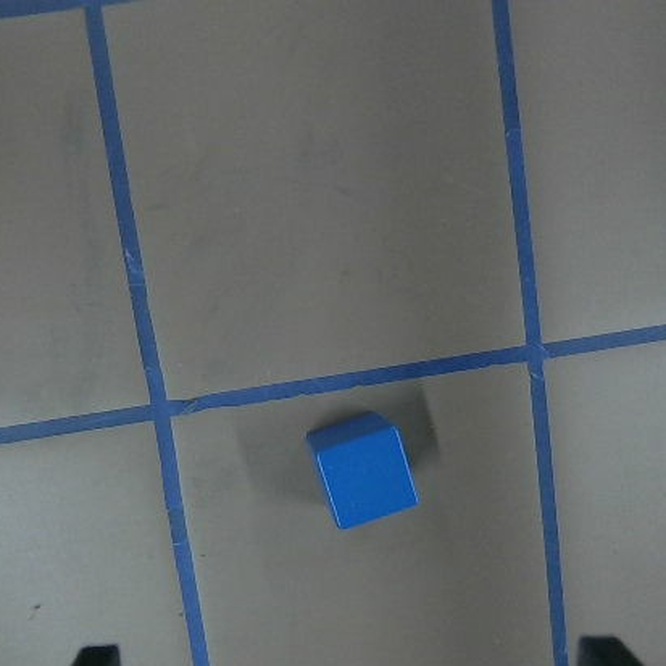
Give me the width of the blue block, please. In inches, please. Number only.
2

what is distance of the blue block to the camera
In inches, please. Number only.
16

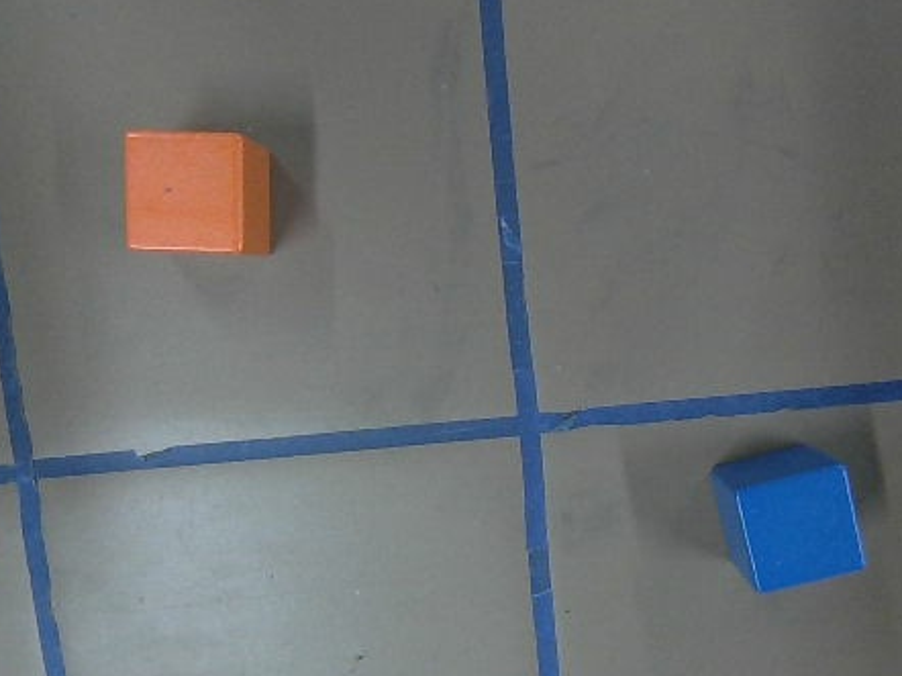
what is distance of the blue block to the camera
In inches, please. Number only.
16

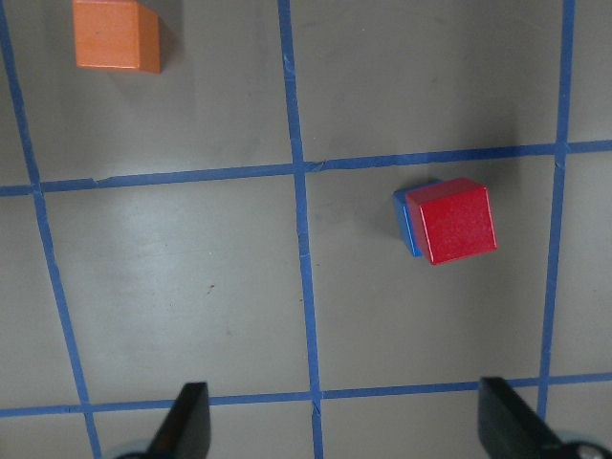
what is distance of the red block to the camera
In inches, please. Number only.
13

